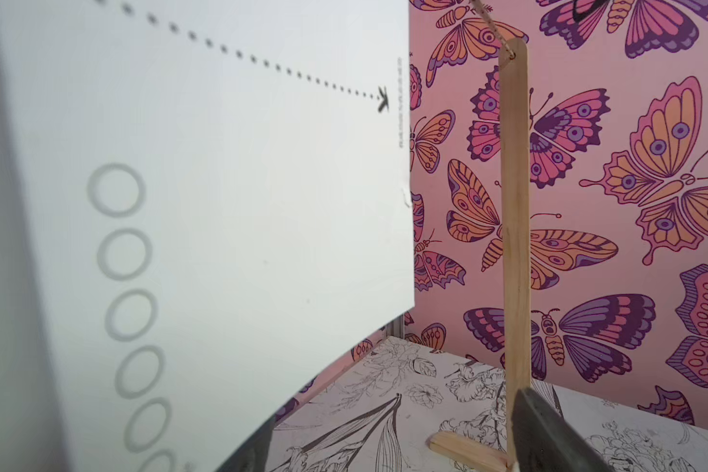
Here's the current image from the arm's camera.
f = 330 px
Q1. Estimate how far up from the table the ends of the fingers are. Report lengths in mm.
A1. 286

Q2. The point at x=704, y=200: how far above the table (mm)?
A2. 299

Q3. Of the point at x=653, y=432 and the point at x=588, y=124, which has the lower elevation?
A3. point at x=653, y=432

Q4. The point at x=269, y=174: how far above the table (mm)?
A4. 349

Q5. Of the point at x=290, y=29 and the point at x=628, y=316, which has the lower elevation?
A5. point at x=628, y=316

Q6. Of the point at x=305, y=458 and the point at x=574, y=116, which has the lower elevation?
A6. point at x=305, y=458

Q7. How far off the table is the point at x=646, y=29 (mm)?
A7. 535

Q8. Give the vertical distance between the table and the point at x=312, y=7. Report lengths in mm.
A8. 392

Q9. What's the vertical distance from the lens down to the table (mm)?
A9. 348

